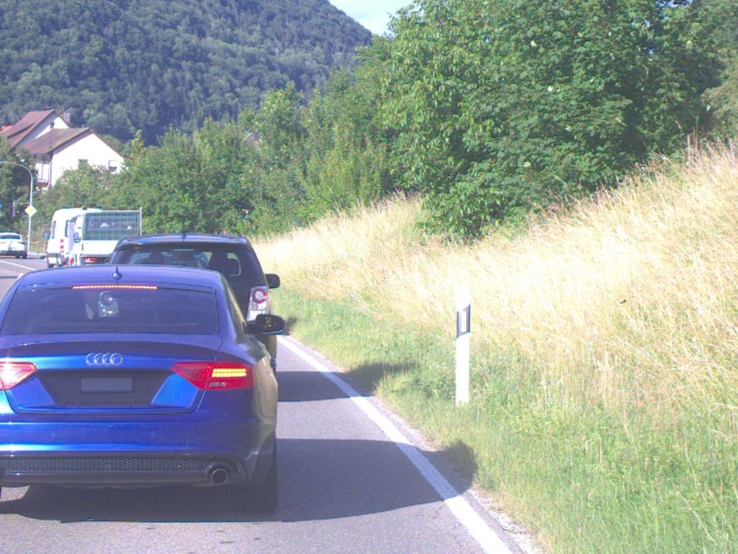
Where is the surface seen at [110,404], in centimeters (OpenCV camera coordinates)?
(-133, 65, 1117)

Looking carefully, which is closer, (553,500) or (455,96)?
(553,500)

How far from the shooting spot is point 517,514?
1244 centimetres

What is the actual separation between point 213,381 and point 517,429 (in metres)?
5.89

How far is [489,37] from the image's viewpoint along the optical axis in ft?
159

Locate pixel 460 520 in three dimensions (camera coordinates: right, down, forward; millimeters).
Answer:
(511, 1346, 12115)

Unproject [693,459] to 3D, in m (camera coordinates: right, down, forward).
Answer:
(1.91, 1.06, 12.83)

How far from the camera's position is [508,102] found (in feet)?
136

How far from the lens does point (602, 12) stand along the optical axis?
40.0 metres

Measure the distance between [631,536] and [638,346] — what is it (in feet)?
28.9

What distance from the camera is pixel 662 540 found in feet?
33.4

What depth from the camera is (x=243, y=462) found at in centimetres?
1113

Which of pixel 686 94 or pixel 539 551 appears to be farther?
pixel 686 94

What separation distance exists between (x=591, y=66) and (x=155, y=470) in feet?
101

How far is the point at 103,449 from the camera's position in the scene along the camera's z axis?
10998 mm

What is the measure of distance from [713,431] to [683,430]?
196mm

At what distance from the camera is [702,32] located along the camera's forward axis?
131 feet

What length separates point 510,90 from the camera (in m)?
47.4

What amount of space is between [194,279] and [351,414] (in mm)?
7482

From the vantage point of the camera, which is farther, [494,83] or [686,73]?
[494,83]

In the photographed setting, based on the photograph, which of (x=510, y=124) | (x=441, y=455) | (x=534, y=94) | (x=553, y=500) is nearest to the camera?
(x=553, y=500)

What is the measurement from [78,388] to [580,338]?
9834mm

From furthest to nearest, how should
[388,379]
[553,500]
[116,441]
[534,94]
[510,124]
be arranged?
[510,124], [534,94], [388,379], [553,500], [116,441]
